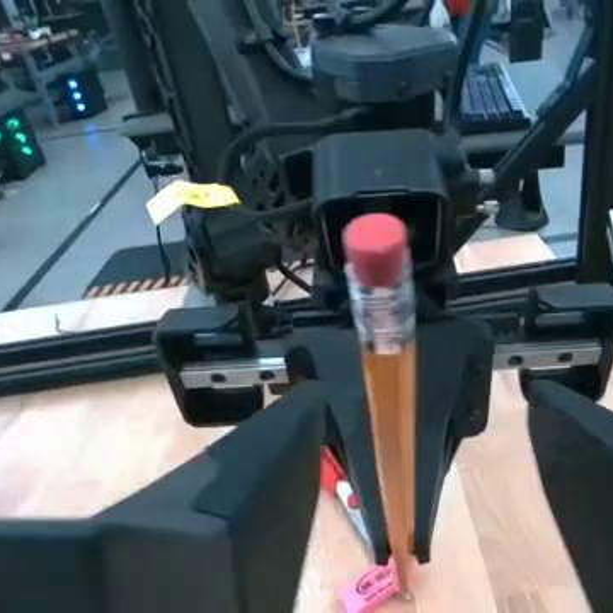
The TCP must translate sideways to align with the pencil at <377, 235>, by 1.0cm left.
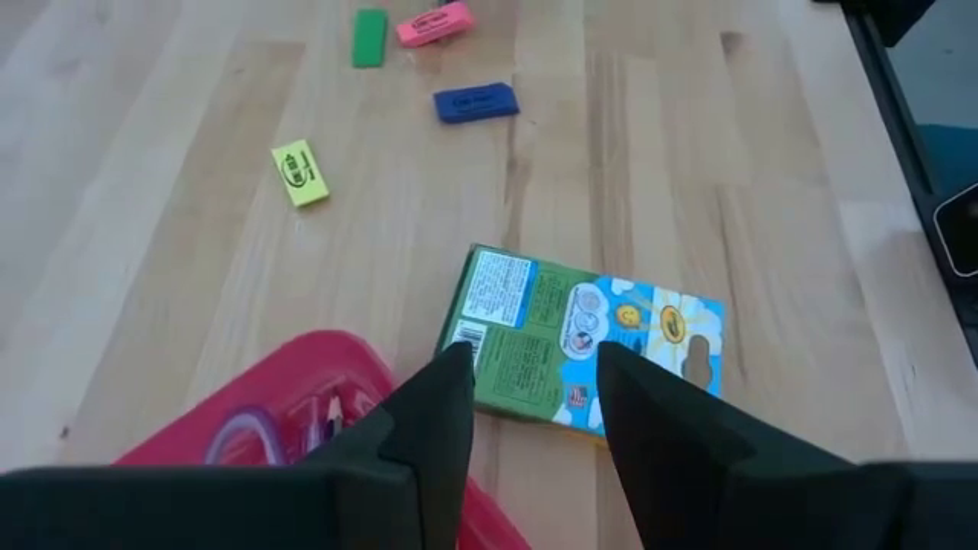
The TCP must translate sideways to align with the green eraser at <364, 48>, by 9.5cm left.
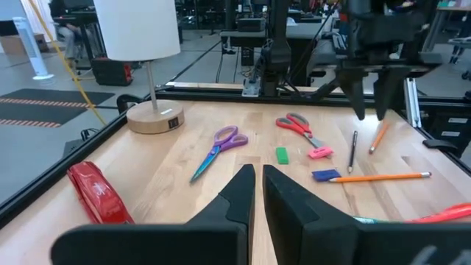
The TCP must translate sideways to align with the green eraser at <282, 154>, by 7.8cm right.
